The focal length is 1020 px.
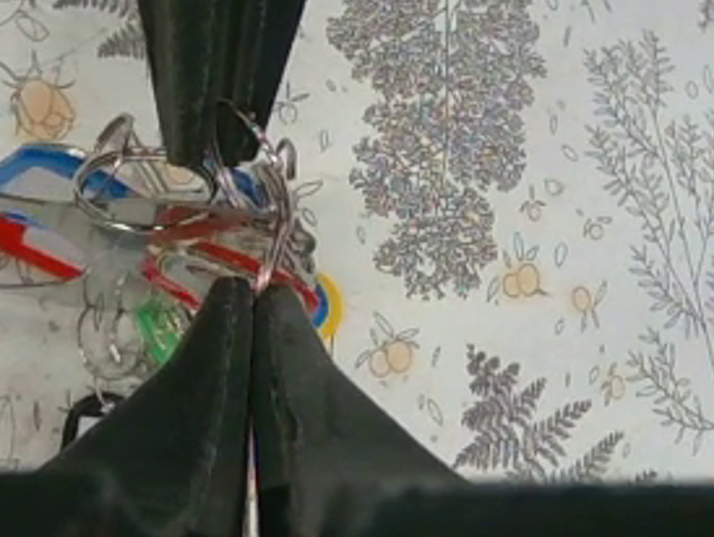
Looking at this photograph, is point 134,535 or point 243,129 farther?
point 243,129

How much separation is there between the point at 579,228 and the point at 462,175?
2.07 inches

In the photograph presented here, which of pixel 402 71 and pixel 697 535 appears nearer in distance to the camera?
pixel 697 535

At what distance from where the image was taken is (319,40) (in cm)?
33.6

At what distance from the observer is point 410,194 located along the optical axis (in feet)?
1.134

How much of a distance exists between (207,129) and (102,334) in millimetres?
155

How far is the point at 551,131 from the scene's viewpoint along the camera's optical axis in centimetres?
37.9

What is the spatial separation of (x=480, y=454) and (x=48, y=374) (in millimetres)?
146

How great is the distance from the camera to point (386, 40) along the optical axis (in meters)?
0.349

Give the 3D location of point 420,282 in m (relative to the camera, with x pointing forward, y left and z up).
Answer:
(0.343, -0.020, -0.004)

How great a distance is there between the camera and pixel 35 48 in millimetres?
287

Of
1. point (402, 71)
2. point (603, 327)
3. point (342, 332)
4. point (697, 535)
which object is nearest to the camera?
point (697, 535)

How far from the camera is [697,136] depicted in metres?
0.416

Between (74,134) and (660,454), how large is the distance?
0.237 meters

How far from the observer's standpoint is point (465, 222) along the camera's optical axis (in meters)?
0.355

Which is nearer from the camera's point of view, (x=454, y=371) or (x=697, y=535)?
(x=697, y=535)

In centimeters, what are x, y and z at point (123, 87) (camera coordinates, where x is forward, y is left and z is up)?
(30.0, 7.0, 5.5)

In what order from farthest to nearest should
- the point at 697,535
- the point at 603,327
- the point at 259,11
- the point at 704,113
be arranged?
the point at 704,113
the point at 603,327
the point at 259,11
the point at 697,535

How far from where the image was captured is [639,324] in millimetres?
388

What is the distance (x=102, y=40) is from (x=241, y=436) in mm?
230

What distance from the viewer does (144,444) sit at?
87 millimetres

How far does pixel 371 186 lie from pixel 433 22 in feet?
0.221

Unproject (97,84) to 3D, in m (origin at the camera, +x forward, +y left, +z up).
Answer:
(0.295, 0.077, 0.055)
